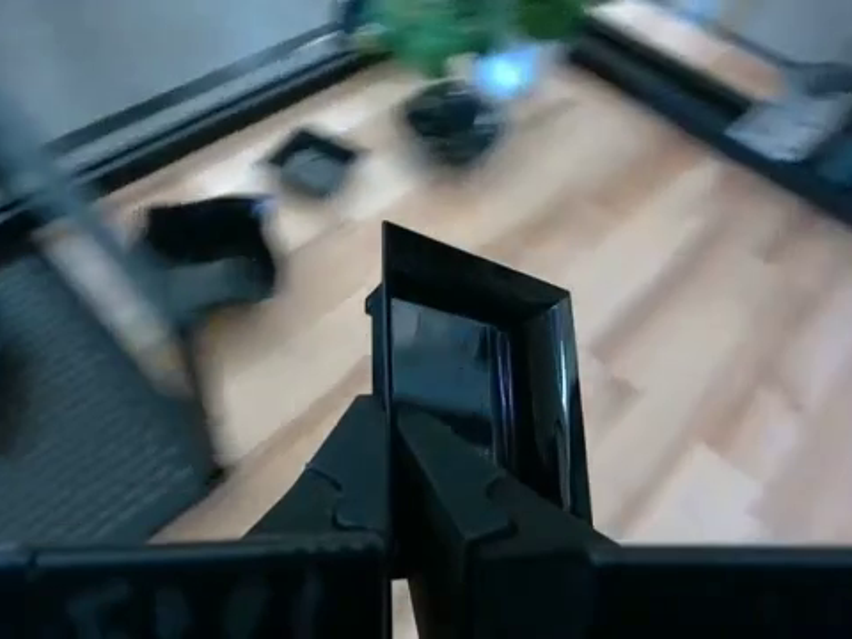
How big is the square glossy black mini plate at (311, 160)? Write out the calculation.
Physical size ≈ 5.9 cm
Edge pixels: (279, 147), (344, 179)
Apparent size = √((344 − 279)² + (179 − 147)²) = 72 px
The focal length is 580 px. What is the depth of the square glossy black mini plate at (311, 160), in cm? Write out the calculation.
Distance = focal length × physical size / apparent size = 580 × 5.9 / 72 = 47.5 cm
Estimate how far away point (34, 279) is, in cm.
37.6
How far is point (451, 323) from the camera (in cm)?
12.9
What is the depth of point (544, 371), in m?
0.134
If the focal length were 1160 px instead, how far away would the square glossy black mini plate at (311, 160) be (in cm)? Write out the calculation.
Distance = focal length × physical size / apparent size = 1160 × 5.9 / 72 = 95.1 cm
